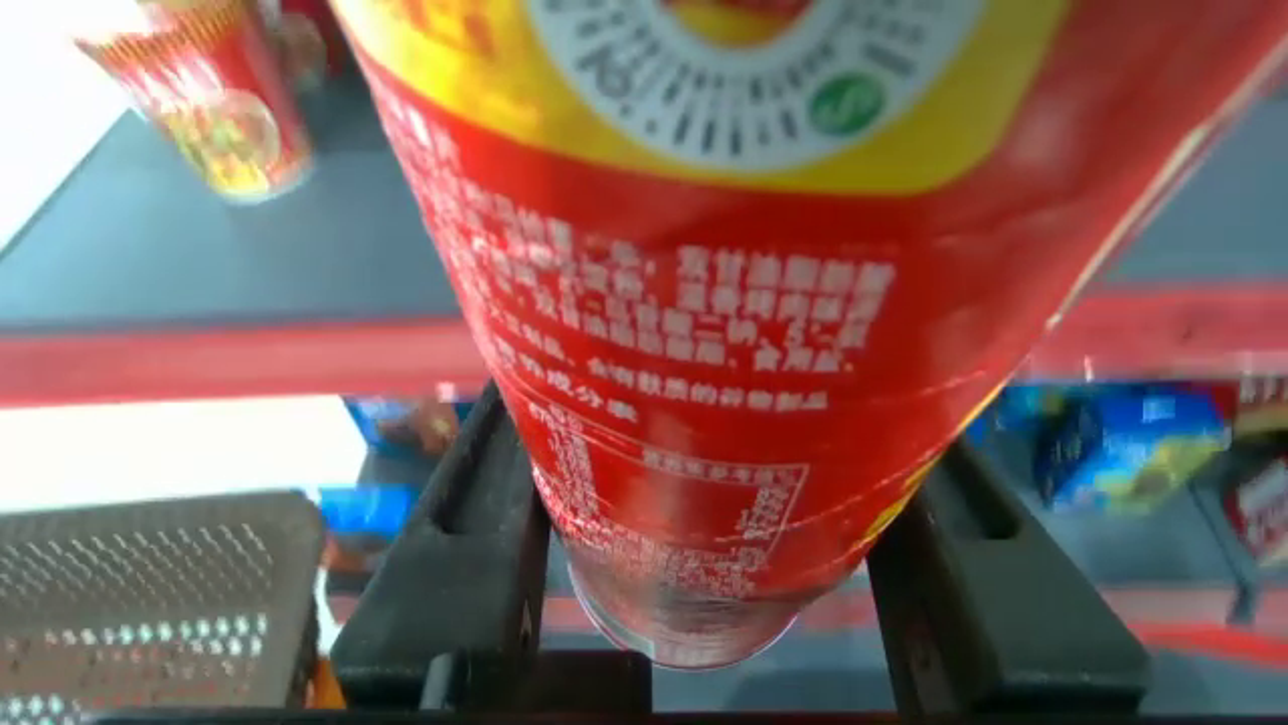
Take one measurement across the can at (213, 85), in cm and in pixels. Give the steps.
Actual size ≈ 6.7 cm
Opposite edges: (165, 132), (266, 36)
Apparent size = √((266 - 165)² + (132 - 36)²) = 139 px
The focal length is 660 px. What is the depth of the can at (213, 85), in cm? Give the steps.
Depth = focal length × actual size / apparent size = 660 × 6.7 / 139 = 31.8 cm
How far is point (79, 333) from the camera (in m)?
0.304
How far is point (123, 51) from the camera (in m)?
0.280
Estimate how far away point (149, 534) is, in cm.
29.8
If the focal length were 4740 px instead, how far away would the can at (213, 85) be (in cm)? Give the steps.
Depth = focal length × actual size / apparent size = 4740 × 6.7 / 139 = 228.5 cm
